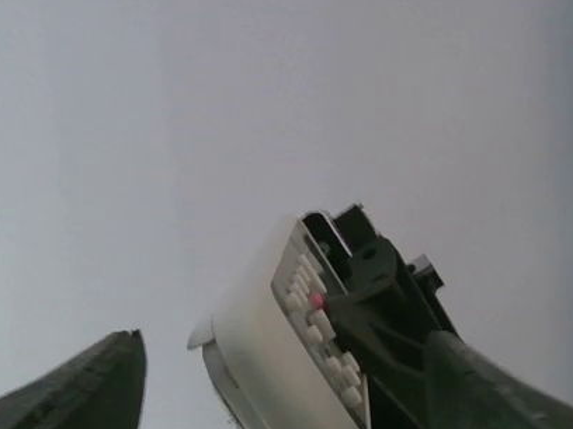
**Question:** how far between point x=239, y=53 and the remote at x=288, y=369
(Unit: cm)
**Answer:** 61.1

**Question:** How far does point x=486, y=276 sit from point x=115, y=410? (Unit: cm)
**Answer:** 61.6

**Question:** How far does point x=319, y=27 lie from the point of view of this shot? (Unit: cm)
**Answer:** 69.1

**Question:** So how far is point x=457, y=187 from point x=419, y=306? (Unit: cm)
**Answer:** 46.6

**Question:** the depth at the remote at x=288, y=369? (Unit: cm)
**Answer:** 12.0

